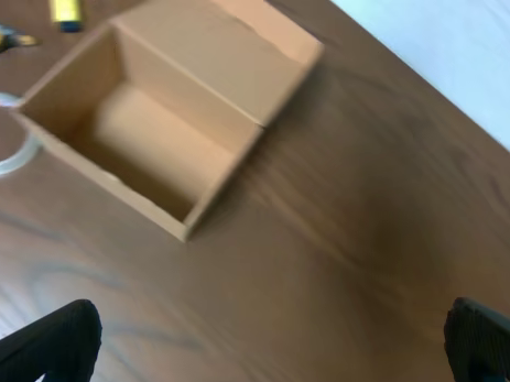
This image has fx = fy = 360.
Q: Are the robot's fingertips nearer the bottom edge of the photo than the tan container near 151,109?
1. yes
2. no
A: 1
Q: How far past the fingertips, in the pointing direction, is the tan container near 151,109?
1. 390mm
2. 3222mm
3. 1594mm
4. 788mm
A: 1
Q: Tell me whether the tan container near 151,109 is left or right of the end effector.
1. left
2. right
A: 1
